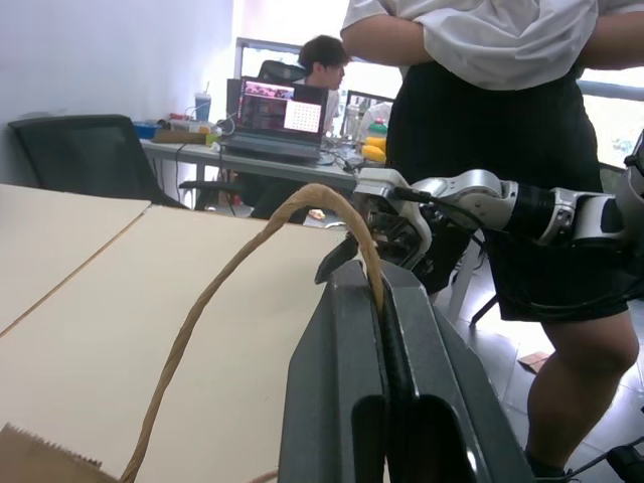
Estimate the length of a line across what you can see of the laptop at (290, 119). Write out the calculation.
Real size ~ 27.3 cm
Edge pixels: (237, 113), (323, 124)
Size in the image = sqrt((323 - 237)**2 + (124 - 113)**2) = 87 px
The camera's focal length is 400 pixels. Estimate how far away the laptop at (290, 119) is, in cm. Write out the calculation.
Distance from the camera = focal length * real size / size in the image = 400 * 27.3 / 87 = 125.5 cm
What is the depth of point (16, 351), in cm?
35.9
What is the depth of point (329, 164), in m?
1.251
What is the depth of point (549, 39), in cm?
58.4
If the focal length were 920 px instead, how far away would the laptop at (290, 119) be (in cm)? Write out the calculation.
Distance from the camera = focal length * real size / size in the image = 920 * 27.3 / 87 = 288.7 cm
